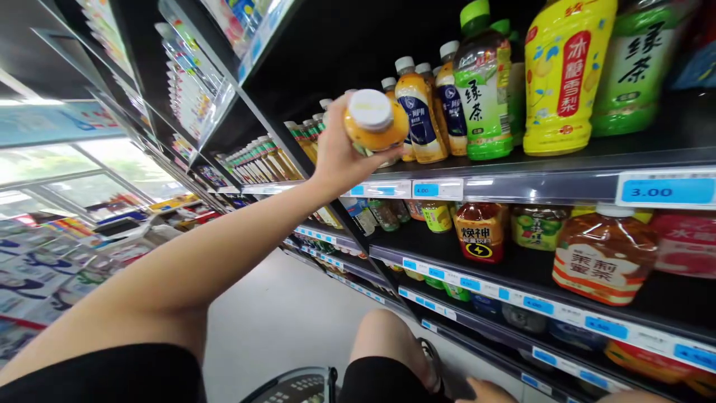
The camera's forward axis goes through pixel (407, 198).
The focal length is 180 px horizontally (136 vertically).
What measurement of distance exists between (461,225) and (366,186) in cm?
21.4

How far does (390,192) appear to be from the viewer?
30.3cm

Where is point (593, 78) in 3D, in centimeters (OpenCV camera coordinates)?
(18.2, -15.6, 17.4)

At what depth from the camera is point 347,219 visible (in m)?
0.518

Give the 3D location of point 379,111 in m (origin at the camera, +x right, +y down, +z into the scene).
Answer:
(-0.020, -0.083, 0.126)

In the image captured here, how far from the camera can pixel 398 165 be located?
0.456 m

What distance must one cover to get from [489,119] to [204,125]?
0.898 meters

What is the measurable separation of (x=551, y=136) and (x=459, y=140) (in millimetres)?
148

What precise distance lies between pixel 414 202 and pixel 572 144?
1.404 ft

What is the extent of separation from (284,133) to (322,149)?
0.283 metres

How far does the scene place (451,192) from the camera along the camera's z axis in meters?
0.236

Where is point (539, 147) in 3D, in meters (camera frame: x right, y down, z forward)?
(0.166, -0.087, 0.225)

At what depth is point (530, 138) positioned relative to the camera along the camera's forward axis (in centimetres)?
22.9

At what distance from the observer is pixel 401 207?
61.4 centimetres

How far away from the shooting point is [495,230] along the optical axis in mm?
337

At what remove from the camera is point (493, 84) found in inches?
8.29

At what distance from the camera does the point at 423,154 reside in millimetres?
343

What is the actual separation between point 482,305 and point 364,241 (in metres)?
0.432
